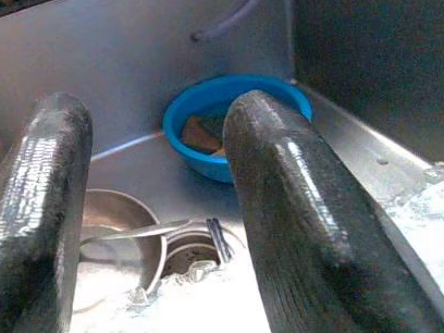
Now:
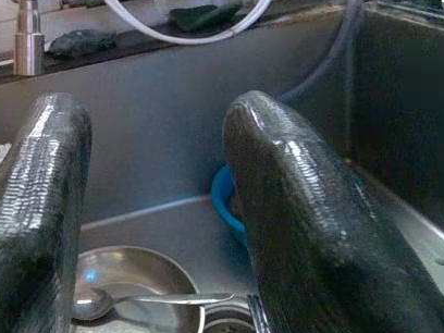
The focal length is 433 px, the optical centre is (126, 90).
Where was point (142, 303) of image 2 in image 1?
[105, 241]
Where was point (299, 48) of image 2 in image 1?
out of view
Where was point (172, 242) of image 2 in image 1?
[130, 180]
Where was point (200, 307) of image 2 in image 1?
[162, 237]
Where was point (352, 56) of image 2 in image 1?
out of view
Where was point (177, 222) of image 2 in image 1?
[134, 161]
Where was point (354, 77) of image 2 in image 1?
out of view
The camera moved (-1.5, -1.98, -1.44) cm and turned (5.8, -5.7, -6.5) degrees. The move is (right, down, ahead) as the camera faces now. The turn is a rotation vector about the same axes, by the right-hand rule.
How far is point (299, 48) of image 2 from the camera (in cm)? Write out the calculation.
Same point in image 1: out of view, so can't triangulate
Depth by eye ≈ 51.6 cm
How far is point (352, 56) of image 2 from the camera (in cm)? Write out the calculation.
Same point in image 1: out of view, so can't triangulate
Depth by eye ≈ 51.8 cm
